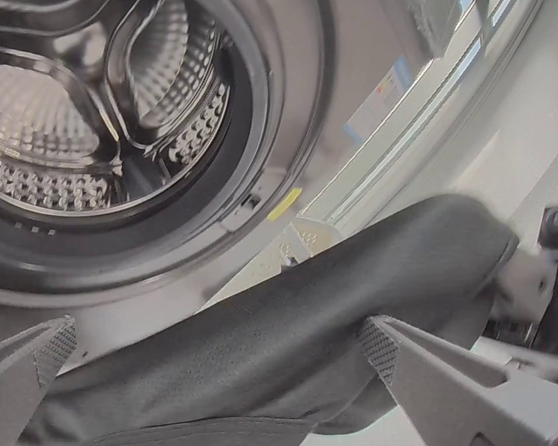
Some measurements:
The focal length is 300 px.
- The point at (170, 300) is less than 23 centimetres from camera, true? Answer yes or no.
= No.
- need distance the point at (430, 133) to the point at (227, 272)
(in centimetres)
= 204.6
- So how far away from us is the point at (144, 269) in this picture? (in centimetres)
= 35.9
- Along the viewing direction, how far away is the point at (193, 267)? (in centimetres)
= 40.6
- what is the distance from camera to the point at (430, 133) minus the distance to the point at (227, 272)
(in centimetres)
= 154.9
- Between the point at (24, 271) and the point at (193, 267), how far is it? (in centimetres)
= 21.4
